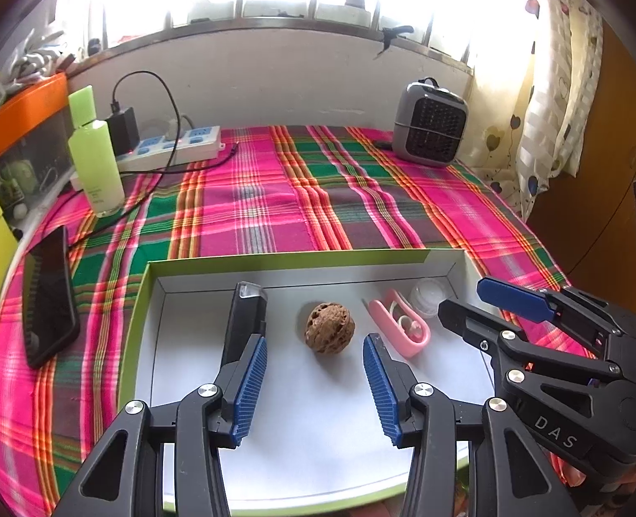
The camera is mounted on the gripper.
**Question:** The power strip at x=172, y=147 is it farther from camera than the walnut at x=329, y=327? Answer yes or no.
**Answer:** yes

**Question:** Say the depth of the grey heater at x=430, y=122. Measure in mm.
**Answer:** 323

**Question:** Judging from the image, how far is the grey heater at x=430, y=122 from the point at x=431, y=192 in mm?
**Answer:** 116

**Question:** From the camera, how far is the shallow box at x=273, y=258 in mm?
**Answer:** 163

**Question:** Calculate the distance from the walnut at x=329, y=327 to the power strip at x=172, y=147. Measure in mm.
**Answer:** 316

**Question:** Find the difference in distance from the camera, the pink clip at x=402, y=325 versus the point at x=188, y=385. Measure in mm.
**Answer:** 36

**Question:** Which is closest to the camera between the black lighter-like stick at x=248, y=317 and the point at x=431, y=192?
**Answer:** black lighter-like stick at x=248, y=317

**Question:** Quick one: depth of the point at x=437, y=290 in mm?
**Answer:** 178

